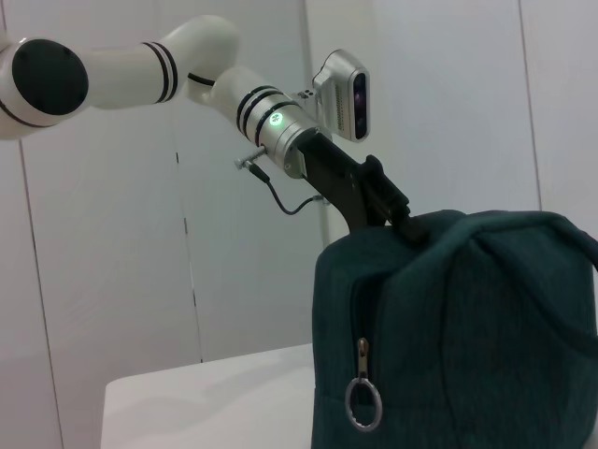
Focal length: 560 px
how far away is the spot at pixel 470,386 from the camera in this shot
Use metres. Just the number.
0.34
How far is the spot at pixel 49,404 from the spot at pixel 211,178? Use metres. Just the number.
0.69
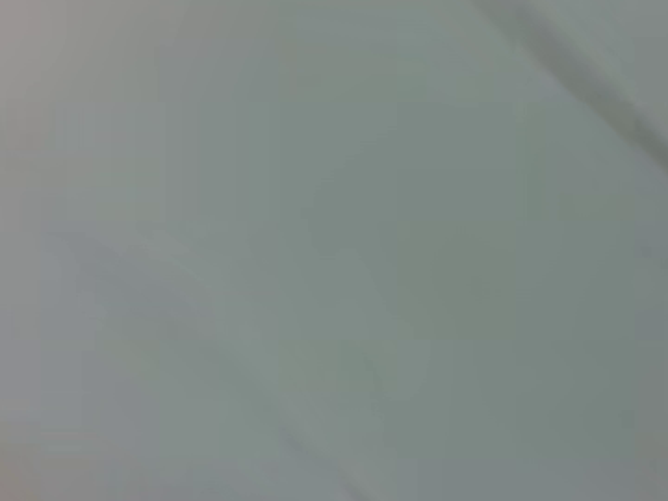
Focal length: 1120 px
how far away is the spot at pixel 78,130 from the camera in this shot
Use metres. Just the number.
0.69
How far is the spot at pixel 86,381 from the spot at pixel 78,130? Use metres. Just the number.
0.25
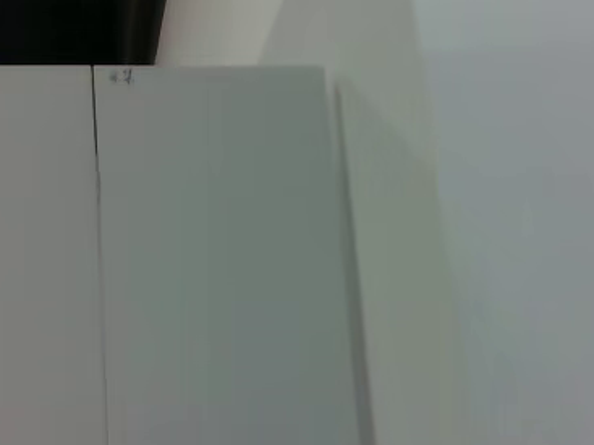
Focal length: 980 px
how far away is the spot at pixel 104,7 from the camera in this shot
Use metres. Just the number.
2.91
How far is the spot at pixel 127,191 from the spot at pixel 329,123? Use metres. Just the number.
0.30
